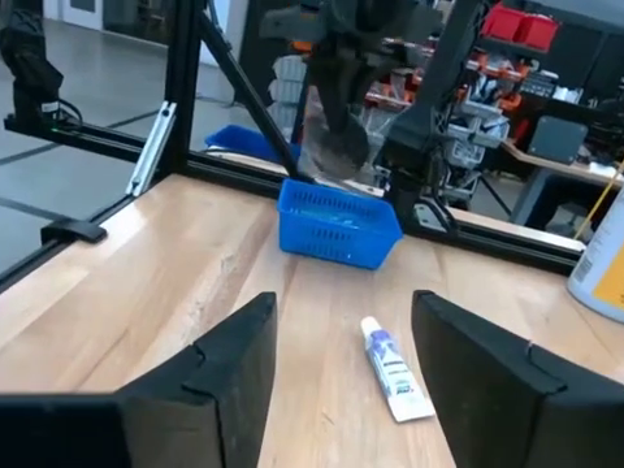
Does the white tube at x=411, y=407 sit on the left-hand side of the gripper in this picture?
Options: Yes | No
No
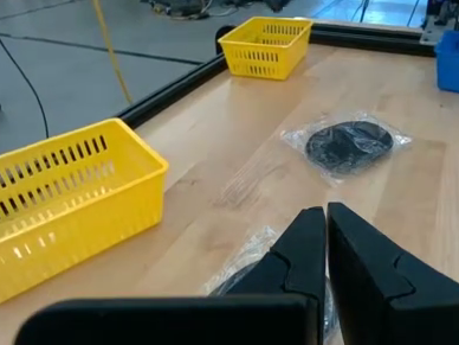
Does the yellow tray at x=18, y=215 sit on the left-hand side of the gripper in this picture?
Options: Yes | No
Yes
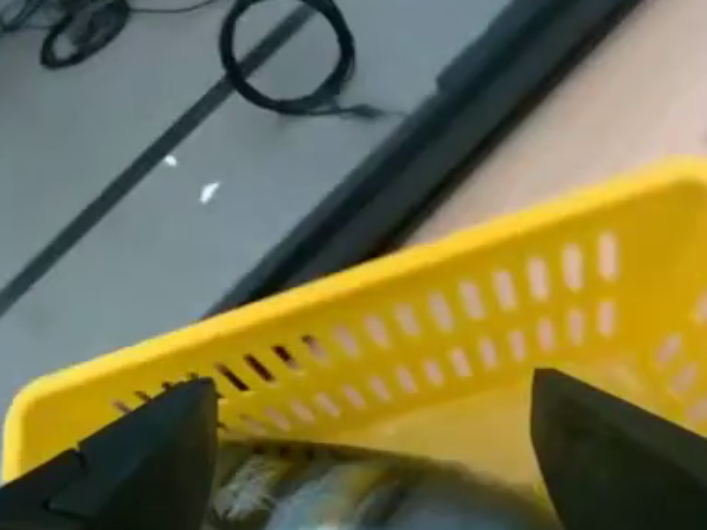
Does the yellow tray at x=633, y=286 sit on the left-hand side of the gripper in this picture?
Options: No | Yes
No
